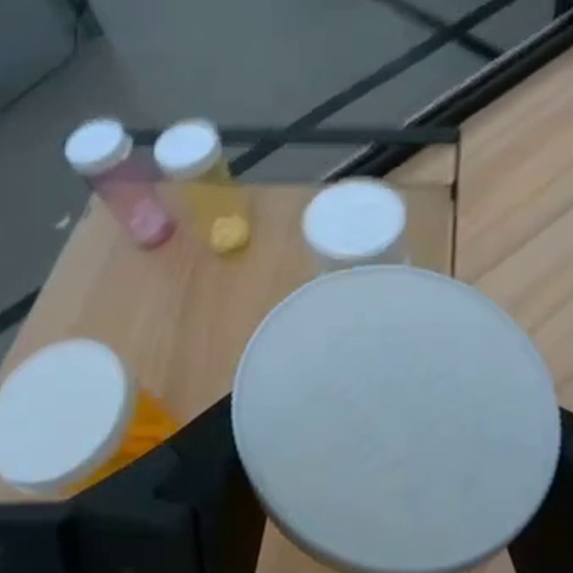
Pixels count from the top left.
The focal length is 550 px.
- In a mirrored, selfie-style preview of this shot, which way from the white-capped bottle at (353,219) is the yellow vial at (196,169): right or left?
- Right
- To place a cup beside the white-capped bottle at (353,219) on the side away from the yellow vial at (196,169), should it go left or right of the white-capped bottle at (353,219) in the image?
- Right
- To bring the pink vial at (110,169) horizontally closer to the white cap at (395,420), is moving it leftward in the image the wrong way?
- Yes
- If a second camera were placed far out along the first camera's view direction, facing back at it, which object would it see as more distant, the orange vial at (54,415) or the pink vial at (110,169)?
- The orange vial
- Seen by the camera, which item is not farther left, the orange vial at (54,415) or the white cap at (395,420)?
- The white cap
